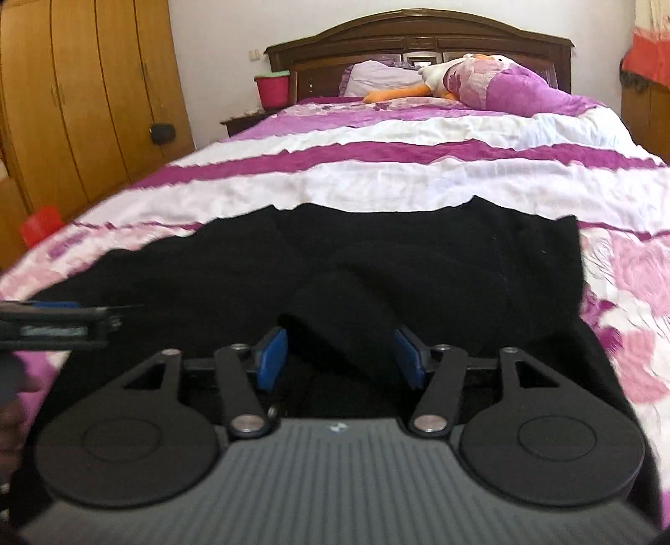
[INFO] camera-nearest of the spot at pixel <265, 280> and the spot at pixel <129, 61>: spot at pixel <265, 280>
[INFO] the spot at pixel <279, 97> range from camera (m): 1.88
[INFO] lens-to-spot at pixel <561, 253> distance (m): 0.23
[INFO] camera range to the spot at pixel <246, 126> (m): 1.88
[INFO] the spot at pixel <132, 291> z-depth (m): 0.26
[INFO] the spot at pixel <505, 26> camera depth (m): 1.35
